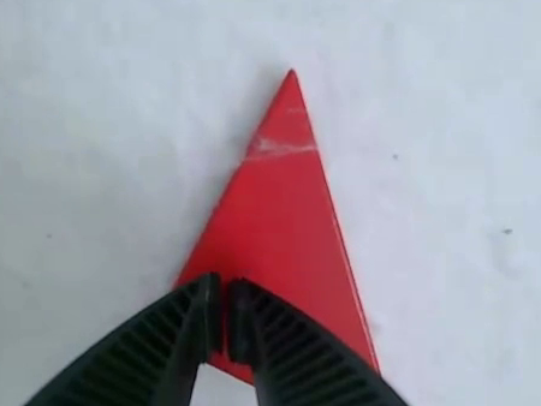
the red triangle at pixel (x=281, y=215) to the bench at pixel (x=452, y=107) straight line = 4.5 centimeters
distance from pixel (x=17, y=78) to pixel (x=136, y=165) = 3.1 centimeters
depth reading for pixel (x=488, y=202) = 12.7 centimeters
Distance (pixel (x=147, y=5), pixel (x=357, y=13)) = 4.5 centimeters
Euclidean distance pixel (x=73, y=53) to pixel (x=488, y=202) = 9.8 centimeters
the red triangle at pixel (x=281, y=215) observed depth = 12.5 centimeters
